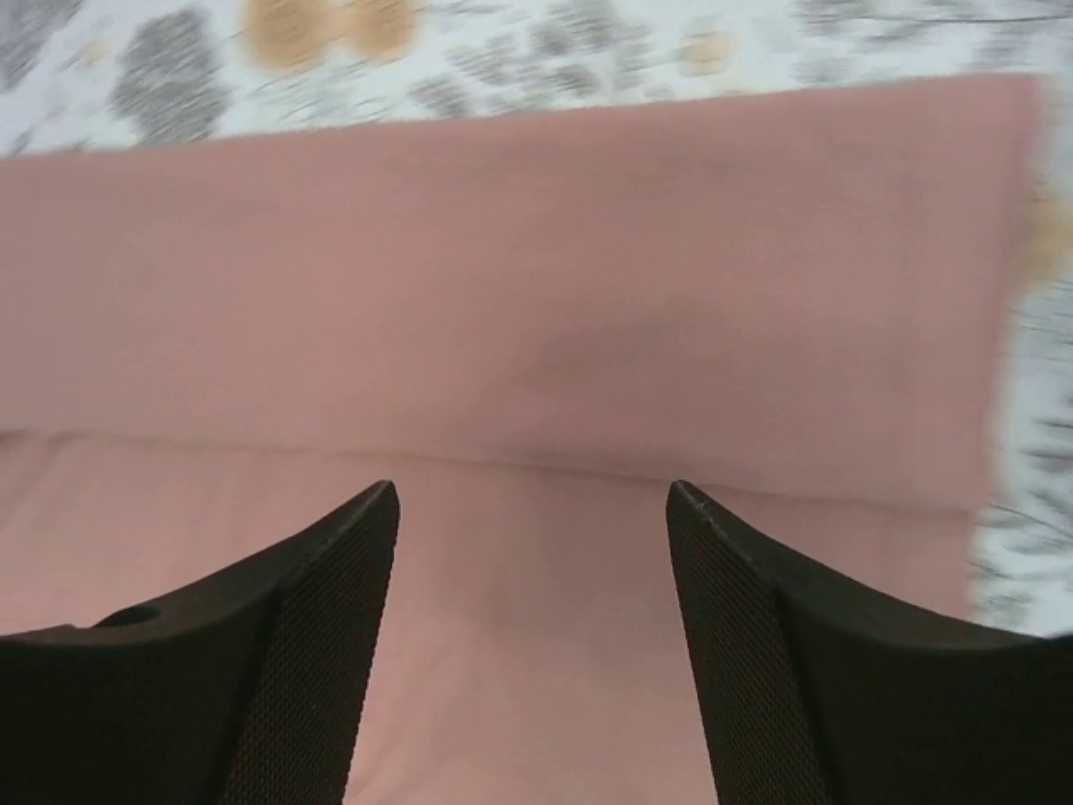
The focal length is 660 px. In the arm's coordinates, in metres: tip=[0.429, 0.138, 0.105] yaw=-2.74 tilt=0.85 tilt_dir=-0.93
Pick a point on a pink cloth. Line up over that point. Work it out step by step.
Pink cloth: at (530, 319)
Spot straight below the gripper: (601, 450)
Gap right in the picture ≈ -0.025 m
Gap up in the picture ≈ 0.048 m
Picture right, in the arm's axes = (cos(yaw), sin(yaw)) = (cos(-2.74), sin(-2.74)) = (-0.920, -0.391)
Picture up, in the arm's axes = (-sin(yaw), cos(yaw)) = (0.391, -0.920)
Move = gap right × picture right + gap up × picture up = -0.025 × (-0.920, -0.391) + 0.048 × (0.391, -0.920) = (0.042, -0.034) m
Target = tip + move = (0.429, 0.138) + (0.042, -0.034) = (0.471, 0.104) m
Length of the move = √(0.042² + (-0.034)²) = 0.054 m
Lined up before moving (within 0.02 m)? 0.054 ≥ 0.02, so no
